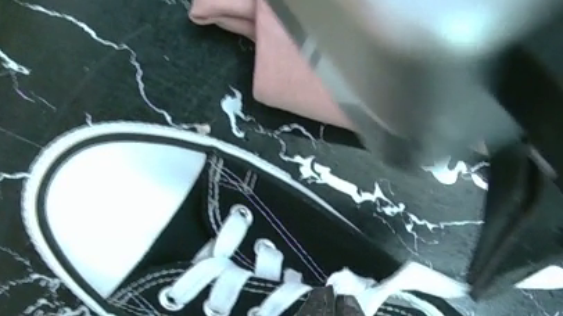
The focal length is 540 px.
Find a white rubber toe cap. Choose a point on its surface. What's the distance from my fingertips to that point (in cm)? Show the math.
Where the fingertips would meet: at (339, 308), depth ≈ 14.9 cm
White rubber toe cap: at (117, 191), depth ≈ 20.2 cm
Forward = object depth - fingertip depth = 20.2 - 14.9 = 5.3 cm
Right of the fingertips ≈ -8.4 cm
Down from the fingertips ≈ -3.7 cm
Total distance = √(forward² + right² + down²) = √(5.3² + (-8.4)² + (-3.7)²) = 10.6 cm
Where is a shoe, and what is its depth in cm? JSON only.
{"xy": [182, 236], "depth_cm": 20.5}
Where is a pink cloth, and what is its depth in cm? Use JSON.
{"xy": [228, 0], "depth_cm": 24.3}
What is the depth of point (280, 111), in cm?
26.2
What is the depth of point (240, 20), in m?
0.246
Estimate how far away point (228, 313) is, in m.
0.201
